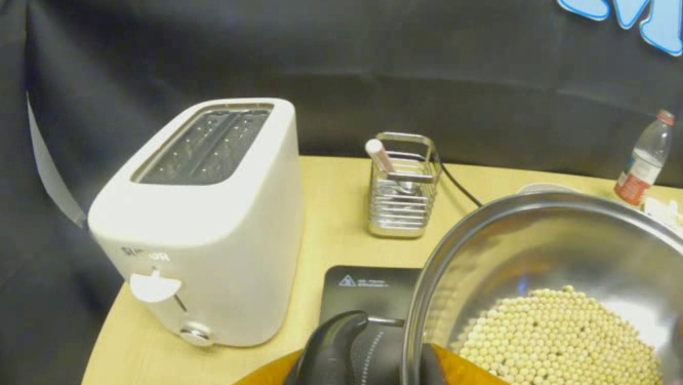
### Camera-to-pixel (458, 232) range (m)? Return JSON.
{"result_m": 0.182}

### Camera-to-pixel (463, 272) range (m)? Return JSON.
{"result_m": 0.194}

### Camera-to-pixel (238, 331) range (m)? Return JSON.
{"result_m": 0.241}

